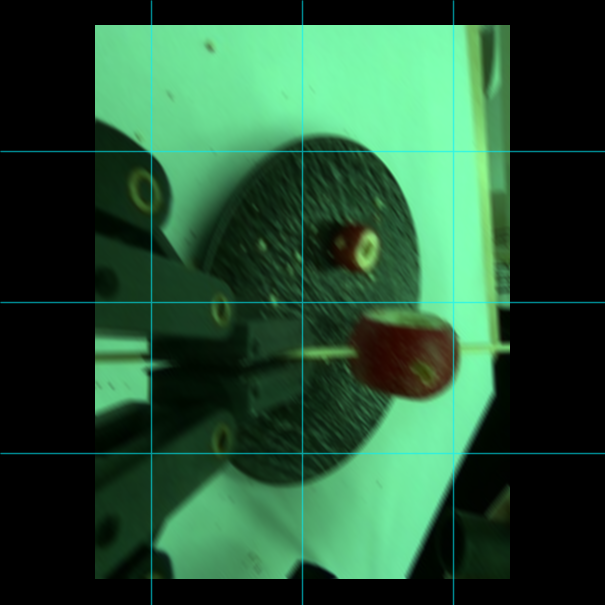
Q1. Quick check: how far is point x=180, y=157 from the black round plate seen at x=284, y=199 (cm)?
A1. 5.3 cm

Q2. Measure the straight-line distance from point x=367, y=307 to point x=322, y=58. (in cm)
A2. 16.1 cm

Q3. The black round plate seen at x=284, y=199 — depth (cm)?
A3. 19.4 cm

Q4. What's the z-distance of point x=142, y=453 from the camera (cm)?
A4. 5.2 cm

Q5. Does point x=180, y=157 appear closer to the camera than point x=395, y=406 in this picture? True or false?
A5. True

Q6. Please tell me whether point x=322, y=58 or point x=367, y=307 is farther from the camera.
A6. Point x=367, y=307

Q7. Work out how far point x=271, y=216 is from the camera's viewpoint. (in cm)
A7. 19.1 cm

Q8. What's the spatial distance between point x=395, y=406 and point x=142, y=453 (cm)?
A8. 33.2 cm

